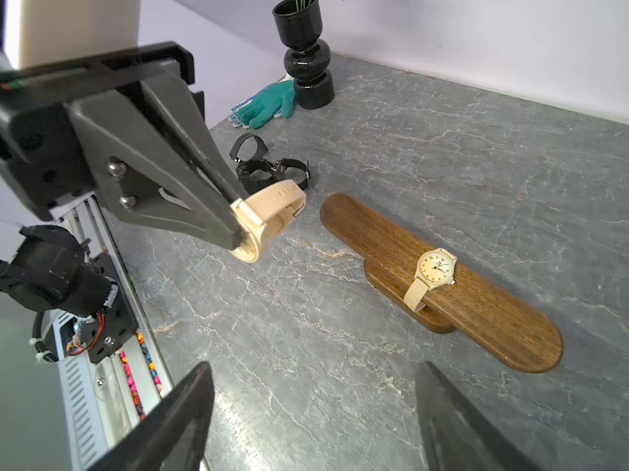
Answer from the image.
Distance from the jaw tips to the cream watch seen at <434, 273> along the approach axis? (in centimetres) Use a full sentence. The cream watch seen at <434, 273> lies ahead of the gripper tips, along the gripper axis, by 14.2 centimeters.
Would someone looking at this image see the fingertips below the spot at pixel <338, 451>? No.
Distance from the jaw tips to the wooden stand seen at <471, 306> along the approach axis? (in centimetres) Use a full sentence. The wooden stand seen at <471, 306> lies ahead of the gripper tips, along the gripper axis, by 11.7 centimeters.
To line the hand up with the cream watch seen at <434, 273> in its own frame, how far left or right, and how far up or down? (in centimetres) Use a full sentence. The alignment correction needed for the cream watch seen at <434, 273> in the tool frame is 11.2 centimeters right and 5.7 centimeters down.
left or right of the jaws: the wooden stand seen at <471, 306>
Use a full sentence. With respect to the fingers, the wooden stand seen at <471, 306> is located on the right.
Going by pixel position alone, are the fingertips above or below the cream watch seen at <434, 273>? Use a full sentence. In the image, the fingertips are below the cream watch seen at <434, 273>.
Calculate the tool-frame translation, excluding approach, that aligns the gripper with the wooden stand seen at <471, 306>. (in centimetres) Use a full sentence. To center the wooden stand seen at <471, 306> on the tool axis, the gripper moves 13.8 centimeters right and 7.2 centimeters down.
